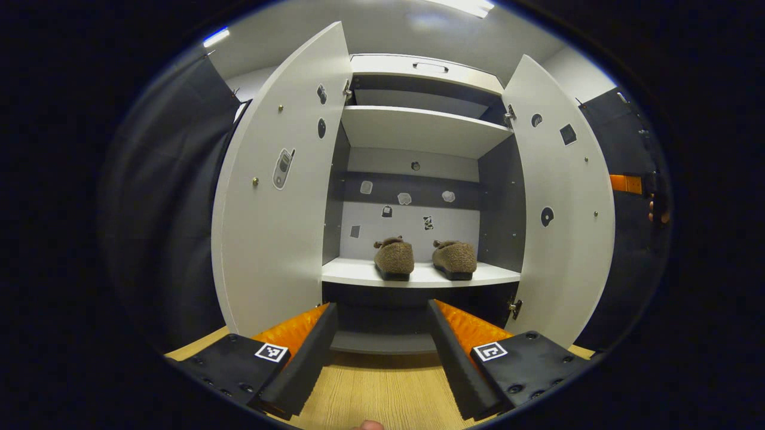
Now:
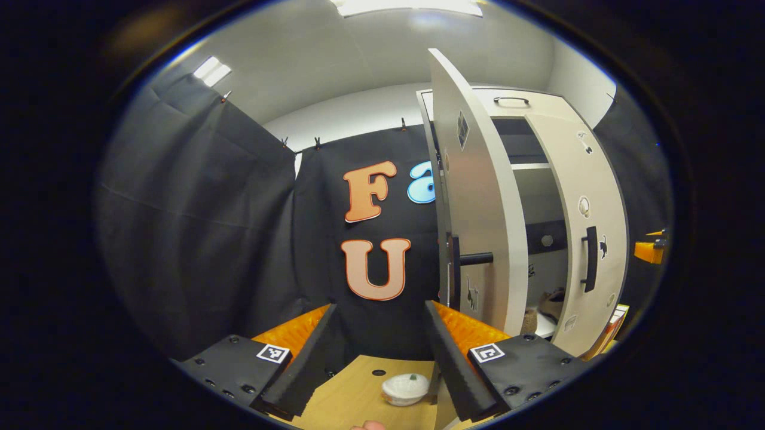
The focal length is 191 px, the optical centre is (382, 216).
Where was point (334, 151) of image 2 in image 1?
hidden
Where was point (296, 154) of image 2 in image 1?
[241, 103]
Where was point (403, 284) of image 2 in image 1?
hidden
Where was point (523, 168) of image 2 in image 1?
[409, 113]
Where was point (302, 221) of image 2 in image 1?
hidden
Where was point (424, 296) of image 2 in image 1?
hidden
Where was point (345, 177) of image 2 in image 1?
hidden
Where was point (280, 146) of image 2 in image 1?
[230, 95]
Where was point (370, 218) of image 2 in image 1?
hidden
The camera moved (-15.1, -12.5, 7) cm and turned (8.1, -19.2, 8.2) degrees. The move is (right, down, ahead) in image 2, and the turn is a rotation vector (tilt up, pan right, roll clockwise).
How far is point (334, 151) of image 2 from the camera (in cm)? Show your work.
Match in image 1: hidden, so can't triangulate
Depth by eye ~ 95.0 cm
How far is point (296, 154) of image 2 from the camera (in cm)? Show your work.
Match in image 1: (241, 103)
Lens distortion: too large to triangulate
Depth by eye ~ 100.2 cm
